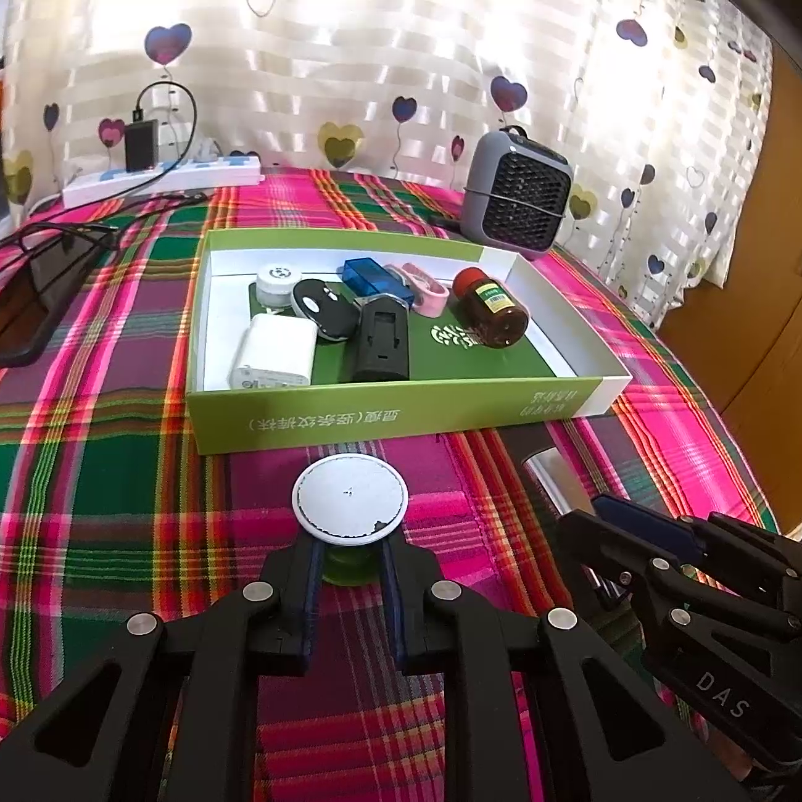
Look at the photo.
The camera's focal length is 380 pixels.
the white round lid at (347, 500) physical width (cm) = 3.4
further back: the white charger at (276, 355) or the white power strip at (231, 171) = white power strip
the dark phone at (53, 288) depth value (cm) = 19.3
